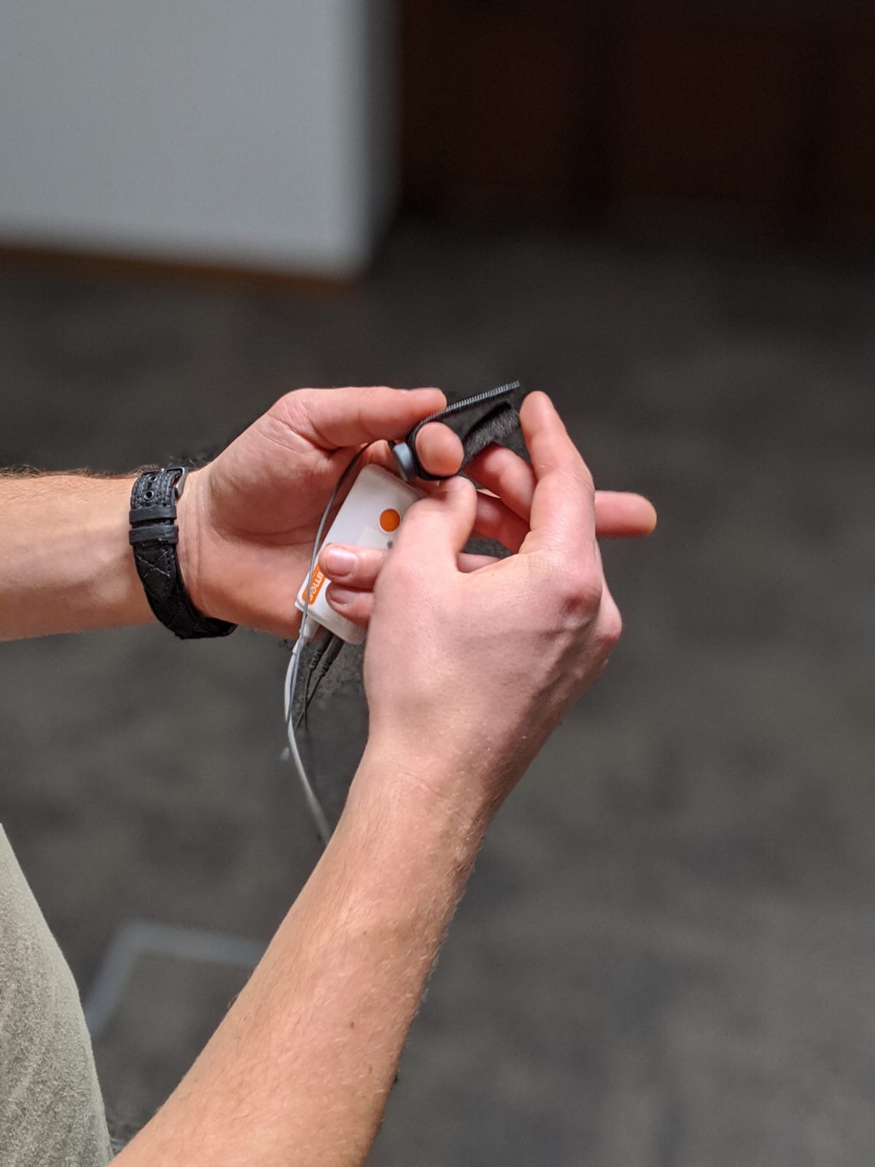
Input: how wide the black leather watch strap at 163,554 is?
[a] 1.6 centimetres [b] 2.9 centimetres [c] 5.1 centimetres
Output: a
Input: Range to the white electronic device at 363,531?
[a] 38.7 centimetres [b] 67.6 centimetres
Output: b
Input: How long does the white electronic device at 363,531 measure from end to end?
[a] 1.8 centimetres [b] 1.0 centimetres [c] 3.3 centimetres [d] 6.1 centimetres
Output: d
